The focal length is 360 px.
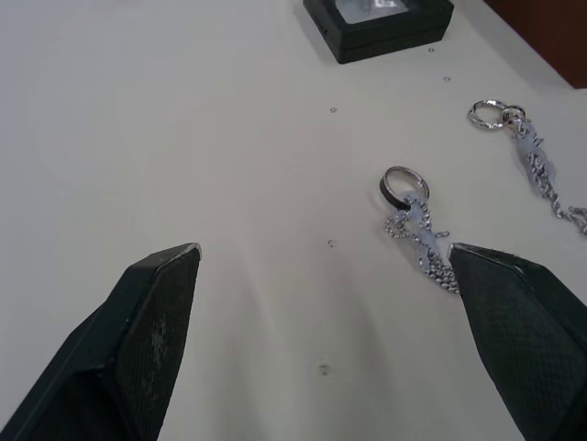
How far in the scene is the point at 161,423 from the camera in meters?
0.071

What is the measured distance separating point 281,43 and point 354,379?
7.45 inches

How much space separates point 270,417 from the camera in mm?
120

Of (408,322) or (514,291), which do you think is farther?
(408,322)

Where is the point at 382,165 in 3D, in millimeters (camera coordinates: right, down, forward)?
(42, -25, 170)

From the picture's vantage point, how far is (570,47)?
0.187 metres

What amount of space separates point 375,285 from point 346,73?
124 mm

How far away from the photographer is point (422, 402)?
118 millimetres

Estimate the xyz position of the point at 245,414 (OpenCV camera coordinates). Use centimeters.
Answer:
(-1.6, 6.5, 12.1)

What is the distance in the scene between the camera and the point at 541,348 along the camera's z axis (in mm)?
64

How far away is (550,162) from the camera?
16.7cm

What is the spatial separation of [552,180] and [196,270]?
0.161m

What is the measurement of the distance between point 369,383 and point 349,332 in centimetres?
1.8

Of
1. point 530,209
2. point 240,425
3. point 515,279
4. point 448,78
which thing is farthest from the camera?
point 448,78

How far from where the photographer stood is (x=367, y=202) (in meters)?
0.161

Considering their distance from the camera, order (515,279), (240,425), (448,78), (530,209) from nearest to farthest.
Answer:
(515,279), (240,425), (530,209), (448,78)

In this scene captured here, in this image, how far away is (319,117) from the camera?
188 millimetres

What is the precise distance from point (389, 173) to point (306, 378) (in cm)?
9.5

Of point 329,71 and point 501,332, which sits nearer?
point 501,332

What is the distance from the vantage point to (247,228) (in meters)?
0.156

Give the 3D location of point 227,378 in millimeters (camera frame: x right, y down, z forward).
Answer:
(-23, 55, 126)

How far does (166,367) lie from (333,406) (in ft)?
0.231

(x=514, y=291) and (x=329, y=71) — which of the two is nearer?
(x=514, y=291)
